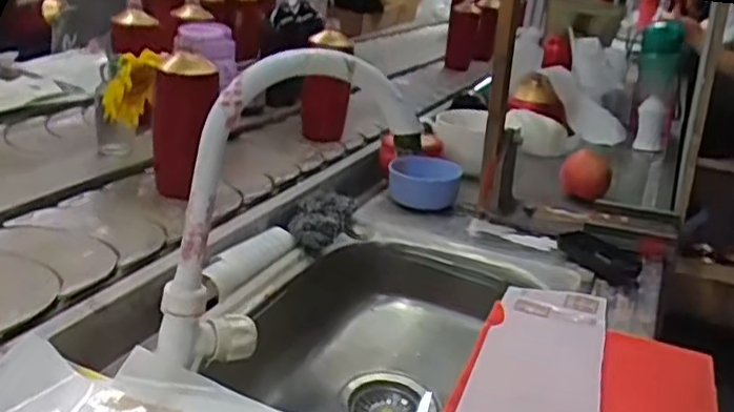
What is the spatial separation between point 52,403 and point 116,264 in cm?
20.5

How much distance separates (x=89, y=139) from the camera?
102.9cm

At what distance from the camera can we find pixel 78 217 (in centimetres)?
81.8

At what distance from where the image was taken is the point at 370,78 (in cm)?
55.1

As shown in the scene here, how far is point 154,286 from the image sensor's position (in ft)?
2.162

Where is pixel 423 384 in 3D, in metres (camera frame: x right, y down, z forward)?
(0.061, 0.193, 0.750)

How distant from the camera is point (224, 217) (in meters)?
0.872

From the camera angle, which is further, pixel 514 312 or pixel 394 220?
pixel 394 220

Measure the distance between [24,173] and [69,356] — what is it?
43.8 centimetres

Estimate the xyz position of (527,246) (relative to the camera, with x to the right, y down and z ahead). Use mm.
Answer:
(218, 55, 940)

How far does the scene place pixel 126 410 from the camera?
54.2cm

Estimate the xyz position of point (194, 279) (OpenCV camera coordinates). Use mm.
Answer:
(-139, 59, 553)

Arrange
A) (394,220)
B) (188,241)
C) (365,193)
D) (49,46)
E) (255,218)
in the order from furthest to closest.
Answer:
(49,46), (365,193), (394,220), (255,218), (188,241)

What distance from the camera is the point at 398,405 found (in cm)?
71.7

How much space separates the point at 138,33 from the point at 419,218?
0.561 meters

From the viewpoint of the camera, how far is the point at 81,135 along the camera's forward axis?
3.419 ft

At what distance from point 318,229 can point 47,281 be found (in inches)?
12.09

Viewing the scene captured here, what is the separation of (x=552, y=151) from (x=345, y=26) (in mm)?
1072

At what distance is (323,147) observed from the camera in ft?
3.805

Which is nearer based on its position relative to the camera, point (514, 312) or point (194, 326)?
point (194, 326)

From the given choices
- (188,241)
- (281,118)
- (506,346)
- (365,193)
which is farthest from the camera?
(281,118)

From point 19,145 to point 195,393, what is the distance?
63.2 centimetres

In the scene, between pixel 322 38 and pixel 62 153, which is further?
pixel 322 38
